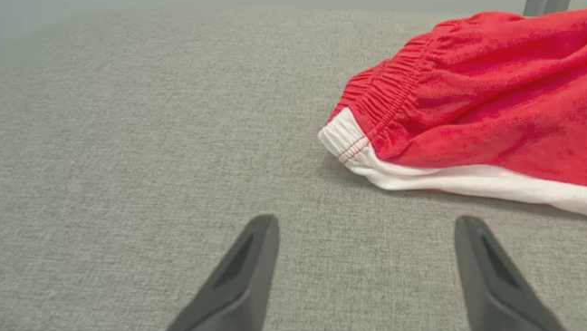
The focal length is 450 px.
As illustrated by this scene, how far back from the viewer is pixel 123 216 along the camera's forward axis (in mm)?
202

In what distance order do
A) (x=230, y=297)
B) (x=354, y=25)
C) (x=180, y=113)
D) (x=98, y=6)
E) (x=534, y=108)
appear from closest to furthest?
(x=230, y=297) < (x=534, y=108) < (x=180, y=113) < (x=354, y=25) < (x=98, y=6)

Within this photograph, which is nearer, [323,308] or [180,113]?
[323,308]

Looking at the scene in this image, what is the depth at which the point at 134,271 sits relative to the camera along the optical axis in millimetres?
179

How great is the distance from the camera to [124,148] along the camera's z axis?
0.239 metres

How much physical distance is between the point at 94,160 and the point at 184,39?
138mm

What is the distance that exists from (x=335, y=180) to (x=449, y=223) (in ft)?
0.181

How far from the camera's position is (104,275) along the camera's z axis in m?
0.180

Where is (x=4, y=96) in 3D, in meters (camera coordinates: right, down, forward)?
(-0.177, -0.042, 0.301)

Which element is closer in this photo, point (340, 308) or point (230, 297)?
point (230, 297)

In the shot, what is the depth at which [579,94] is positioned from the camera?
0.177 metres

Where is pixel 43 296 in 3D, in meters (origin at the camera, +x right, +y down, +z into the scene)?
(-0.094, 0.050, 0.176)

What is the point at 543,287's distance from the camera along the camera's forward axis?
5.96 inches

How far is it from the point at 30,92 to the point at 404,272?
0.262 meters

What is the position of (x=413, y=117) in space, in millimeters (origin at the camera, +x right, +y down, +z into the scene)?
(54, -21, 195)

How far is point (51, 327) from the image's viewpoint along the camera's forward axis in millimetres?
165

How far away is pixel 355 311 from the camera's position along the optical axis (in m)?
0.154

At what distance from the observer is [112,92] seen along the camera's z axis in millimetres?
285

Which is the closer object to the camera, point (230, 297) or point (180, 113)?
point (230, 297)

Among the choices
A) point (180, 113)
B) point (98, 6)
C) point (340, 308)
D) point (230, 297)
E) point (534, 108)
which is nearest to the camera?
point (230, 297)

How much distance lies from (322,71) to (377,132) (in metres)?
0.101

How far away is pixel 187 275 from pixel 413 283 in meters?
0.086

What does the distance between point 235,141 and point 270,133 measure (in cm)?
1.8
